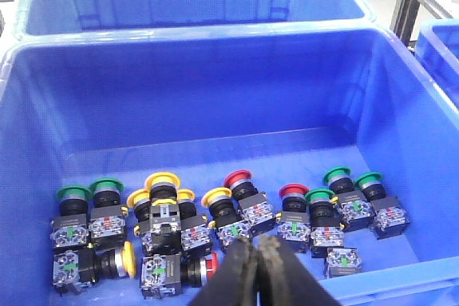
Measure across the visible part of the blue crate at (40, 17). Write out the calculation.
Real size ~ 41.5 cm
Edge pixels: (17, 19), (373, 19)
Size in the image = 373 - 17 = 356 px
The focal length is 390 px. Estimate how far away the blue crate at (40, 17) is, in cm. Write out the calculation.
Distance = focal length * real size / size in the image = 390 * 41.5 / 356 = 45.5 cm
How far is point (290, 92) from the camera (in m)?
0.52
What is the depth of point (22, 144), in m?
0.38
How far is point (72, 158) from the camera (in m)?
0.51
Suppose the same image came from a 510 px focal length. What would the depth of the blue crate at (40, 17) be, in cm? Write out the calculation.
Distance = focal length * real size / size in the image = 510 * 41.5 / 356 = 59.5 cm
